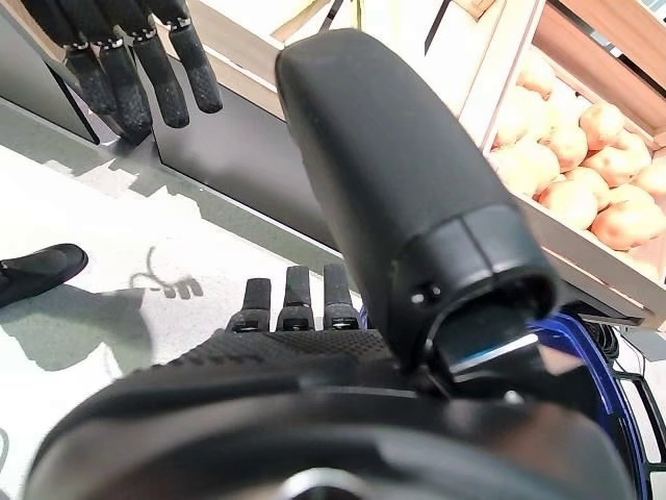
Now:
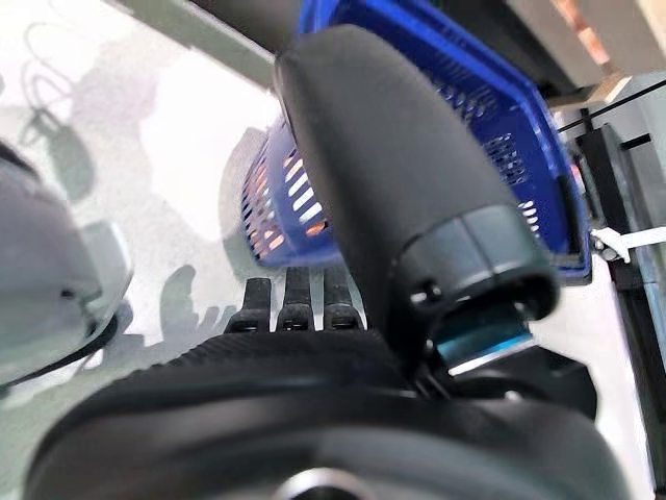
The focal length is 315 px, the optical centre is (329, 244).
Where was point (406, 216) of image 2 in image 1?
on the gripper
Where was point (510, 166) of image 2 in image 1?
hidden
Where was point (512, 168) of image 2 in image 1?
hidden
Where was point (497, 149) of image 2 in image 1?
hidden
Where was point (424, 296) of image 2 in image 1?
on the gripper
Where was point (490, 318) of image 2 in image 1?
on the gripper
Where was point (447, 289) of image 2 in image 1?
on the gripper
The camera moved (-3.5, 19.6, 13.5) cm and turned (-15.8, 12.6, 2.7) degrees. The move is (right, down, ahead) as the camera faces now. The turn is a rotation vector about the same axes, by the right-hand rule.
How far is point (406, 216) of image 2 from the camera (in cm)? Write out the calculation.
Same point in image 1: it moves with the camera, so can't triangulate
Depth by eye ≈ 5.6 cm
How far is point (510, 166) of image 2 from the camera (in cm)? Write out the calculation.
Same point in image 1: hidden, so can't triangulate
Depth by eye ≈ 51.6 cm
